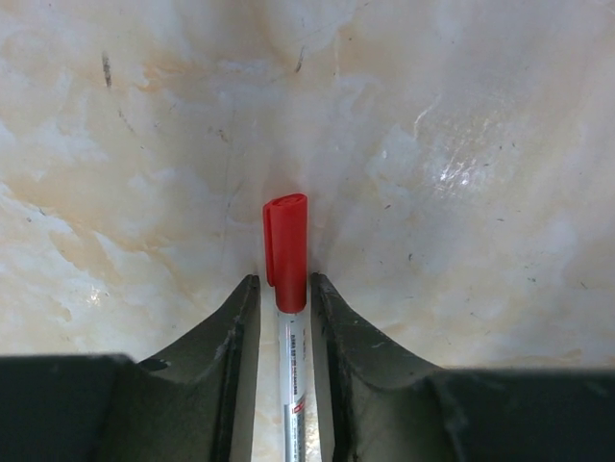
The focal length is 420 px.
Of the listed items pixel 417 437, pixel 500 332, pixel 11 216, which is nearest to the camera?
pixel 417 437

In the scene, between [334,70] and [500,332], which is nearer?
[334,70]

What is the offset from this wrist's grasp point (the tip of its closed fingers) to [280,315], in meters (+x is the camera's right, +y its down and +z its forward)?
(-0.002, 0.012, 0.007)

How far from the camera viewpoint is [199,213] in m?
0.139

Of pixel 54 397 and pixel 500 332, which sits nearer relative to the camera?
pixel 54 397

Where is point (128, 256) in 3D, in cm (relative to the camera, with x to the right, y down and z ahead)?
(-6.5, 0.9, 14.7)

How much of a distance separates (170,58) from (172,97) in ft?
0.036

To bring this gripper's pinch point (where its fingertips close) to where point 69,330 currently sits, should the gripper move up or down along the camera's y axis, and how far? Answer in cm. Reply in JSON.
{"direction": "down", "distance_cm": 2.1}

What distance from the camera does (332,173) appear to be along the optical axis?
132 millimetres

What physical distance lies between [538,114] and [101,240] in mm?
147

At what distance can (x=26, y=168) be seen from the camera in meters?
0.131

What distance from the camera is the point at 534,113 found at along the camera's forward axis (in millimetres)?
124

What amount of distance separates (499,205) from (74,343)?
0.557 ft

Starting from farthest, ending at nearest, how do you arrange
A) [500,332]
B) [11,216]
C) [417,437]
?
[500,332]
[11,216]
[417,437]

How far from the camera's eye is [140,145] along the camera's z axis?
0.128m

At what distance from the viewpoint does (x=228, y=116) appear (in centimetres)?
12.4

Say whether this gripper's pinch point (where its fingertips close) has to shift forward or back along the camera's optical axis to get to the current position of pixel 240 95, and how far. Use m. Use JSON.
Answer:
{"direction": "back", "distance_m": 0.028}

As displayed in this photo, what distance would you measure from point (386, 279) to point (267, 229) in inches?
1.86

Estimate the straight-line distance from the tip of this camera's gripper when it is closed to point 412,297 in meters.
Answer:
0.047

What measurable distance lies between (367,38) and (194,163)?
0.207ft

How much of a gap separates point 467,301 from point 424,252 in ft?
0.091

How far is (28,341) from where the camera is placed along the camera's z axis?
0.165m

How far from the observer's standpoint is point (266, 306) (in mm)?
109

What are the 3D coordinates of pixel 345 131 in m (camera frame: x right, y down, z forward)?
(0.011, -0.030, 0.126)

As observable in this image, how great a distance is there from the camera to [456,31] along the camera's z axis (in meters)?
0.114

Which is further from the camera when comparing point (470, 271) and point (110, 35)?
point (470, 271)

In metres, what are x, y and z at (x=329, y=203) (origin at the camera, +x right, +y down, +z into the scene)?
(0.007, -0.009, 0.137)
